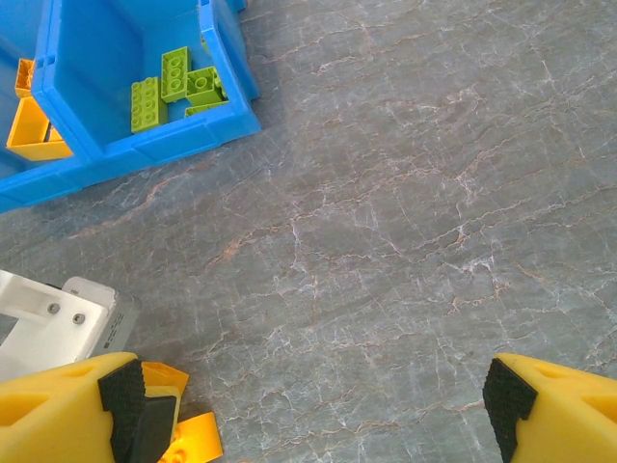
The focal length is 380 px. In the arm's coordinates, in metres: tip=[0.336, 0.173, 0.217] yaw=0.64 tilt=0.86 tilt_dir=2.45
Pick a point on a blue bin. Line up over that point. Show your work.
Blue bin: at (97, 45)
Spot straight below the gripper: (386, 373)
Gap right in the picture ≈ -0.255 m
Gap up in the picture ≈ 0.304 m
Picture right, in the arm's axes = (cos(yaw), sin(yaw)) = (cos(0.64), sin(0.64)) = (0.802, 0.597)
Picture up, in the arm's axes = (-sin(yaw), cos(yaw)) = (-0.597, 0.802)
Move = gap right × picture right + gap up × picture up = -0.255 × (0.802, 0.597) + 0.304 × (-0.597, 0.802) = (-0.386, 0.092) m
New position = tip + move = (0.336, 0.173) + (-0.386, 0.092) = (-0.050, 0.265) m
Length of the move = √((-0.386)² + 0.092²) = 0.397 m
Lined up to begin with (within 0.02 m)? 0.397 ≥ 0.02, so no
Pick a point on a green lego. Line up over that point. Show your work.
Green lego: at (148, 110)
Spot straight below the gripper: (386, 373)
Gap right in the picture ≈ -0.223 m
Gap up in the picture ≈ 0.256 m
Picture right, in the arm's axes = (cos(yaw), sin(yaw)) = (cos(0.64), sin(0.64)) = (0.802, 0.597)
Picture up, in the arm's axes = (-sin(yaw), cos(yaw)) = (-0.597, 0.802)
Move = gap right × picture right + gap up × picture up = -0.223 × (0.802, 0.597) + 0.256 × (-0.597, 0.802) = (-0.332, 0.072) m
New position = tip + move = (0.336, 0.173) + (-0.332, 0.072) = (0.004, 0.245) m
Length of the move = √((-0.332)² + 0.072²) = 0.340 m
Lined up to begin with (within 0.02 m)? 0.340 ≥ 0.02, so no
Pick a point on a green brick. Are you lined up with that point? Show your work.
Green brick: at (204, 92)
Spot straight below the gripper: (386, 373)
Gap right in the picture ≈ -0.157 m
Gap up in the picture ≈ 0.263 m
Picture right, in the arm's axes = (cos(yaw), sin(yaw)) = (cos(0.64), sin(0.64)) = (0.802, 0.597)
Picture up, in the arm's axes = (-sin(yaw), cos(yaw)) = (-0.597, 0.802)
Move = gap right × picture right + gap up × picture up = -0.157 × (0.802, 0.597) + 0.263 × (-0.597, 0.802) = (-0.283, 0.117) m
New position = tip + move = (0.336, 0.173) + (-0.283, 0.117) = (0.053, 0.290) m
Length of the move = √((-0.283)² + 0.117²) = 0.306 m
Lined up (within 0.02 m)? 0.306 ≥ 0.02, so no
